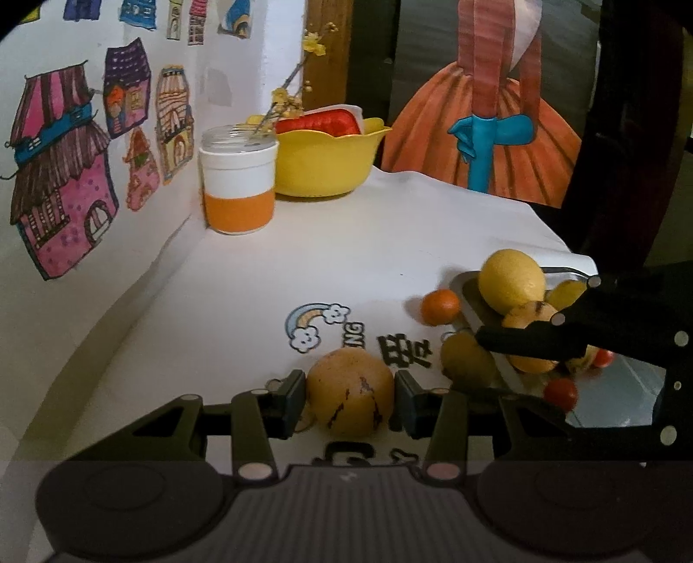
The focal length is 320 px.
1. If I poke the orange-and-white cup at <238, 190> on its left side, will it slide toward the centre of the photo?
yes
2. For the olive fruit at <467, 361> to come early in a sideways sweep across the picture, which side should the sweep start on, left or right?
right
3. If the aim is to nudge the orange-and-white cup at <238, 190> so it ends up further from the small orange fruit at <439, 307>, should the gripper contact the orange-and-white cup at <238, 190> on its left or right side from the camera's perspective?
right
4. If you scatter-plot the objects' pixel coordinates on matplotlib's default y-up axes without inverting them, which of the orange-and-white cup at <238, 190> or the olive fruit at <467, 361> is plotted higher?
the olive fruit
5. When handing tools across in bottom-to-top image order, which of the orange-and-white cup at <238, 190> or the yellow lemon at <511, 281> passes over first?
the yellow lemon
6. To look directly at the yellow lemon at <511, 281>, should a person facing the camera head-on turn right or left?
left
